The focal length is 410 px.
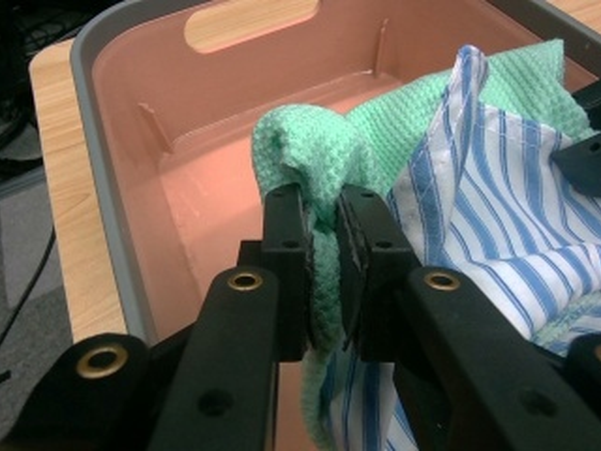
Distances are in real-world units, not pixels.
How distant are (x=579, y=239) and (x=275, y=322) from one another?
106mm

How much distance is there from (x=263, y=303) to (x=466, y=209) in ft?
0.225

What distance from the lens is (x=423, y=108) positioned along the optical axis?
0.405ft

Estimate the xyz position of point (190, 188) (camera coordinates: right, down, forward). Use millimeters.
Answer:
(-65, -22, 240)

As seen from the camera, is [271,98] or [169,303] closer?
[169,303]

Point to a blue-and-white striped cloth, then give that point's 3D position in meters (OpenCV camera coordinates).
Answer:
(515, 226), at (0.063, 0.000, 0.119)

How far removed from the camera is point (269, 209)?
0.096m

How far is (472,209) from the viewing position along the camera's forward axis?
0.110 m

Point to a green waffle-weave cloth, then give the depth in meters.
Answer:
(335, 141), 0.106 meters

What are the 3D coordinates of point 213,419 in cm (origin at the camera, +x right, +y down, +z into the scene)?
(-1.0, 2.2, 4.7)

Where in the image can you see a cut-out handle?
[252,21]

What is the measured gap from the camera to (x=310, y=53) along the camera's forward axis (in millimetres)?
259

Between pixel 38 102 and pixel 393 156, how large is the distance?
11.61 inches

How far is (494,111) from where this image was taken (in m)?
0.115

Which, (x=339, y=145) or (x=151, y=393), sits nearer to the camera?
(x=151, y=393)

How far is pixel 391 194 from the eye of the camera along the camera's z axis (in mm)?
111

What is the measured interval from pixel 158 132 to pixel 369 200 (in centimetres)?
18.3

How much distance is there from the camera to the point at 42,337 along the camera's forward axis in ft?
2.821

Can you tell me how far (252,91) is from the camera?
260 millimetres

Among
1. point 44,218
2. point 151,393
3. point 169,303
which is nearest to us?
point 151,393
